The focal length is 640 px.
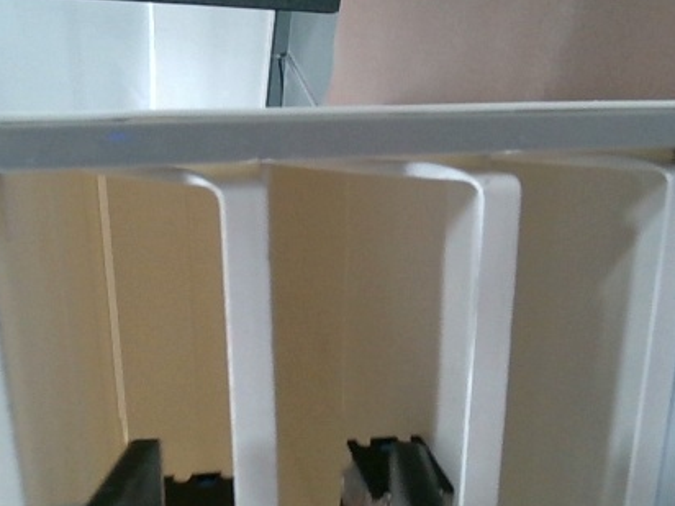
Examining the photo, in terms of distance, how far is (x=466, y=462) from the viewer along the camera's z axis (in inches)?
7.43

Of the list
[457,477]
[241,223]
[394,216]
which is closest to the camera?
[241,223]

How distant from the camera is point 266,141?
0.148 m

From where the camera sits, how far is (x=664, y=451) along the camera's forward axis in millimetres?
215

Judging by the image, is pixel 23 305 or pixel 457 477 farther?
pixel 457 477

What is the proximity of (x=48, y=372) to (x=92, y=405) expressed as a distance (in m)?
0.069

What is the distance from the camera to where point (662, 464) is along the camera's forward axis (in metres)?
0.216

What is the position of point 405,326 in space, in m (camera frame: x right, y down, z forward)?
(0.024, 0.026, 0.226)

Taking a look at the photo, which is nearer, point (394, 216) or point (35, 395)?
point (35, 395)

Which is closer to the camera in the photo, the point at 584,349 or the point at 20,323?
the point at 20,323

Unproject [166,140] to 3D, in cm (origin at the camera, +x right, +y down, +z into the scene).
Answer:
(-3.8, -2.5, 14.1)

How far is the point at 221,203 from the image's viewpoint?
0.147m

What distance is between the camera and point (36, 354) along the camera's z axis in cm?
18.1

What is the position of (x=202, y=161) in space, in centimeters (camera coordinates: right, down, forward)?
(-3.1, -2.1, 14.4)

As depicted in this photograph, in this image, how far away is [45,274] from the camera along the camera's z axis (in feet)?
0.639

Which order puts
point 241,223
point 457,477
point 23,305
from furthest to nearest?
point 457,477 > point 23,305 > point 241,223

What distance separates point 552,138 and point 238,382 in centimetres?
10.5

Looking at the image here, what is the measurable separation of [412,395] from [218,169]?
0.118 meters

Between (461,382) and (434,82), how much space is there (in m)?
0.268

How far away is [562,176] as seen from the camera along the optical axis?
226 mm

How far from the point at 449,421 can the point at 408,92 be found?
30.1 cm

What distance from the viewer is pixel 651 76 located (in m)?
0.242

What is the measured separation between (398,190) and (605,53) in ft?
0.382
